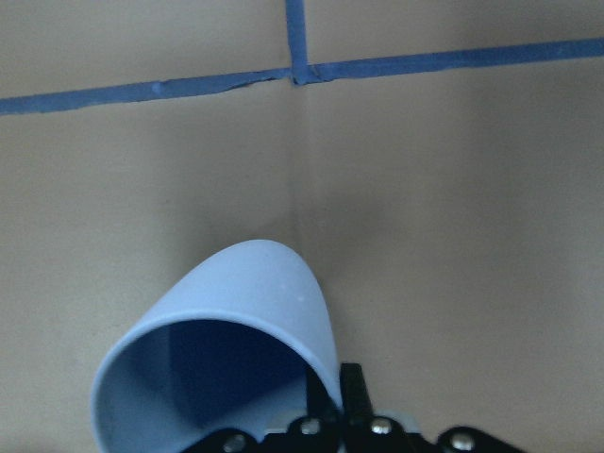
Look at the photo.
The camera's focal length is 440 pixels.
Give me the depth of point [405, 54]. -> The camera is 23.7 centimeters from point [405, 54].
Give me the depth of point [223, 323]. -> The camera is 23.4 centimeters from point [223, 323].
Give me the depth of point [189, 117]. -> The camera is 24.0 centimeters from point [189, 117].
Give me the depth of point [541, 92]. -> The camera is 23.9 centimeters from point [541, 92].
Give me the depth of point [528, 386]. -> The camera is 25.2 centimeters from point [528, 386].
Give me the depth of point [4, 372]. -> The camera is 25.2 centimeters from point [4, 372].
